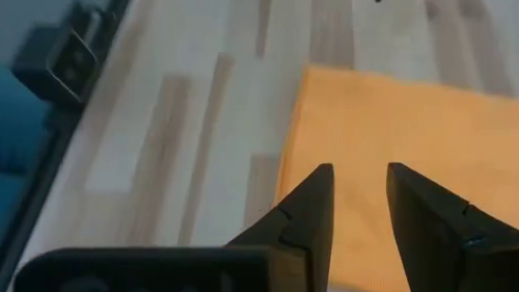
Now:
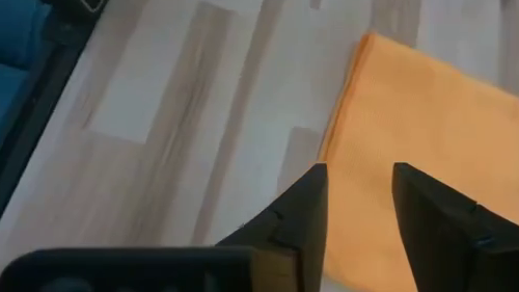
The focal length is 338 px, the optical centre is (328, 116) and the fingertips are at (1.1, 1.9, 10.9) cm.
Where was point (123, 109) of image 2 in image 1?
[109, 168]
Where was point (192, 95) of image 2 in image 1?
[164, 146]
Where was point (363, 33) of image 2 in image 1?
[305, 69]
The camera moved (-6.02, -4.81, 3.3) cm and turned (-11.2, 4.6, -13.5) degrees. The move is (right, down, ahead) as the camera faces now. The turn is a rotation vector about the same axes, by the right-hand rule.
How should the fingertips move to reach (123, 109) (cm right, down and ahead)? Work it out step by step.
Same point in image 1: (109, 168)
Lens distortion: small
Corrected for the turn = (109, 168) rotated by (11.2, -4.6, 13.5) degrees = (69, 44)
Disparity in y = 44 - 109 = -65 px
Pixels from centre = 44 - 116 = -72 px
Depth = (focal length × move down - pixels from centre × move ahead) / disparity = (338 × (-4.81) - (-72) × 3.3) / (-65) = (-1625.78 - (-237.6)) / (-65) = -1388.18 / (-65) = 21.4 cm
Right of the camera ≈ -13.2 cm
Down from the camera ≈ -0.5 cm
From the fingertips = (right, down, depth) - fingertips = (-13.2, -0.5, 21.4) - (1.1, 1.9, 10.9) = (-14.3, -2.4, 10.5) cm
Would closing now pinch that exact spot? no
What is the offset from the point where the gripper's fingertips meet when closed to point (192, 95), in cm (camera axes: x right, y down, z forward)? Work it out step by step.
Same point in image 1: (164, 146)
Lens distortion: small
Corrected for the turn = (164, 146) rotated by (11.2, -4.6, 13.5) degrees = (132, 35)
Disparity in x = 132 - 192 = -60 px
Pixels from centre = 132 - 328 = -196 px
Depth = (focal length × move right - pixels from centre × move ahead) / disparity = (338 × (-6.02) - (-196) × 3.3) / (-60) = (-2034.76 - (-646.8)) / (-60) = -1387.96 / (-60) = 23.1 cm
Right of the camera = (x - centre x) × depth / focal length = (192 - 328) × 23.1 / 338 = -9.3 cm
Down from the camera = (y - centre y) × depth / focal length = (95 - 116) × 23.1 / 338 = -1.4 cm
From the fingertips = (right, down, depth) - fingertips = (-9.3, -1.4, 23.1) - (1.1, 1.9, 10.9) = (-10.4, -3.3, 12.2) cm
Would closing now pinch that exact spot? no
